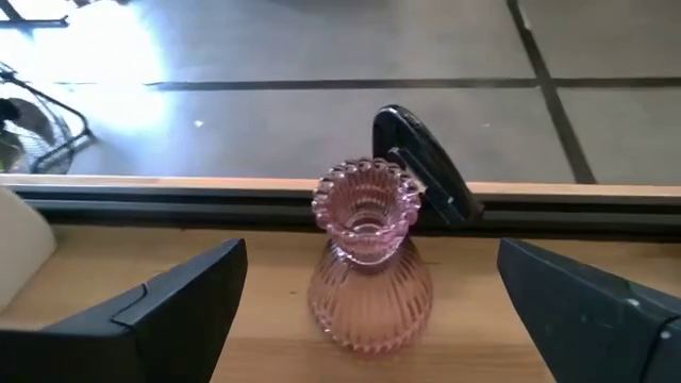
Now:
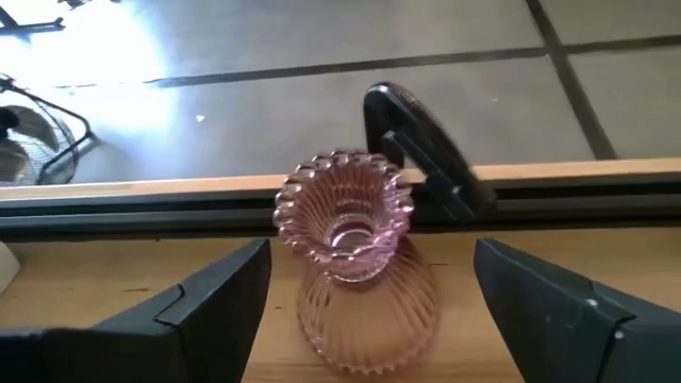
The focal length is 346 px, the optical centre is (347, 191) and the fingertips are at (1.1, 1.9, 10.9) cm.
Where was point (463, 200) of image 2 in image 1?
[457, 209]
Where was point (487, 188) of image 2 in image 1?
[478, 200]
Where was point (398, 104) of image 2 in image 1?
[406, 125]
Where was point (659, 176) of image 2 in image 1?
[633, 199]
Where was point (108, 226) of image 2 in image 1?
[141, 213]
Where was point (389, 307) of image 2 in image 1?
[393, 292]
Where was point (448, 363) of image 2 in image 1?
[437, 345]
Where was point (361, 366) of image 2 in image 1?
[363, 343]
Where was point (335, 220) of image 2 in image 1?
[354, 215]
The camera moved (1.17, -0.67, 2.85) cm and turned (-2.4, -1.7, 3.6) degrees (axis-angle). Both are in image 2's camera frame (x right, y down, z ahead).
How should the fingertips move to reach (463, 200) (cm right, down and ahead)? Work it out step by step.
Same point in image 1: (457, 209)
Lens distortion: small
Corrected for the turn = (457, 209) rotated by (2.4, 1.7, -3.6) degrees = (469, 187)
Parallax in y = 187 - 200 = -13 px
Pixels from centre = 187 - 191 = -4 px
Depth = (focal length · move down - pixels from centre · move ahead) / parallax = (346 · (-0.67) - (-4) · 2.85) / (-13) = (-231.82 - (-11.4)) / (-13) = -220.42 / (-13) = 17.0 cm
Right of the camera = (x - centre x) · depth / focal length = (463 - 347) · 17.0 / 346 = 5.7 cm
Down from the camera = (y - centre y) · depth / focal length = (200 - 191) · 17.0 / 346 = 0.4 cm
From the fingertips = (right, down, depth) - fingertips = (5.7, 0.4, 17.0) - (1.1, 1.9, 10.9) = (4.6, -1.5, 6.1) cm
Between the fingers? no
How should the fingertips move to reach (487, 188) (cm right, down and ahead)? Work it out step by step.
Same point in image 1: (478, 200)
Lens distortion: small, but there's too little parallax to triangulate reliably
Depth ≈ 16.2 cm
Right of the camera = (x - centre x) · depth / focal length = (487 - 347) · 16.2 / 346 = 6.6 cm
Down from the camera = (y - centre y) · depth / focal length = (188 - 191) · 16.2 / 346 = -0.1 cm
From the fingertips = (right, down, depth) - fingertips = (6.6, -0.1, 16.2) - (1.1, 1.9, 10.9) = (5.5, -2.0, 5.3) cm
Between the fingers? no
